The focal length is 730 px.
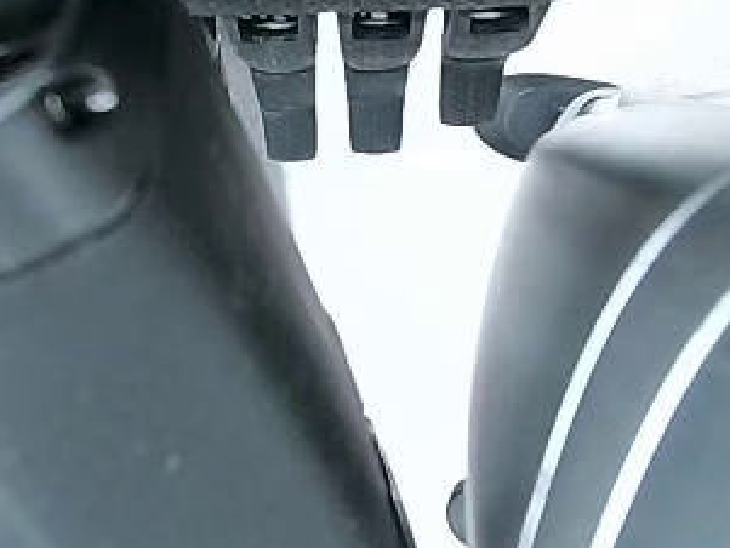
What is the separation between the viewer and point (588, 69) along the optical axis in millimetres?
542

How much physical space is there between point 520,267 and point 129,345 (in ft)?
0.157

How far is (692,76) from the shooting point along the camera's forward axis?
52.6cm

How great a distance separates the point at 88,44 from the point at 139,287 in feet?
0.061

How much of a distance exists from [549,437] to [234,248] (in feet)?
0.127

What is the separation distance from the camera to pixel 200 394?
0.062 metres

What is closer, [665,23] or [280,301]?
[280,301]

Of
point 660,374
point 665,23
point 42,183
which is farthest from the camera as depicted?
point 665,23

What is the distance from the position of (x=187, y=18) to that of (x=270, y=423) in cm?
3.6

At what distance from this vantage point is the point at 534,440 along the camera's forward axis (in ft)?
0.259

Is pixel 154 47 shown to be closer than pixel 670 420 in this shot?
Yes

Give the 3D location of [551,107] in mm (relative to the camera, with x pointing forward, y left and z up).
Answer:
(546, -134, 122)

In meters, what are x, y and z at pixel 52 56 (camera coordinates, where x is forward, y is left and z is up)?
(0.048, 0.022, 0.015)

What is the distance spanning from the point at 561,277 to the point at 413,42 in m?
0.061

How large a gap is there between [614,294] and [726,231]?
0.038 feet

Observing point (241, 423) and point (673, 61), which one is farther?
point (673, 61)

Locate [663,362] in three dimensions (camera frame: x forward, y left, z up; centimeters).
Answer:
(7.0, -2.6, -0.8)

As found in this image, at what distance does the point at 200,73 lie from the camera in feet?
0.191

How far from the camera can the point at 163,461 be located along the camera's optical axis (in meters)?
0.064

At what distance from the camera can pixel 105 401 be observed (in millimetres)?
60

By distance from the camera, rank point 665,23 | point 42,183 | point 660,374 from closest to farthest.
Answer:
1. point 42,183
2. point 660,374
3. point 665,23

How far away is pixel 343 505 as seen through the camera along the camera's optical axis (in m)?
0.075

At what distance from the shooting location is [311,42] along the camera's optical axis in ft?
0.406
